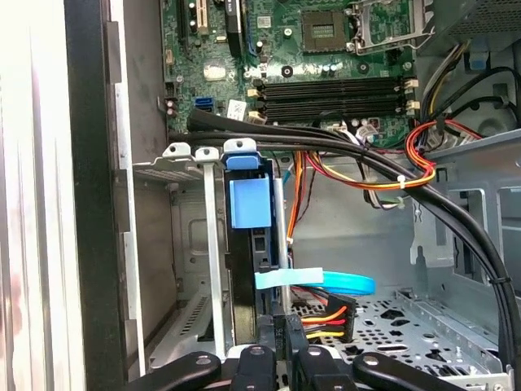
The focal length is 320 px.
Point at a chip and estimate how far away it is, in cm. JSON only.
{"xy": [322, 28], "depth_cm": 31.4}
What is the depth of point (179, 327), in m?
0.23
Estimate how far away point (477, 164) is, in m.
0.23
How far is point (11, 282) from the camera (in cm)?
33.1
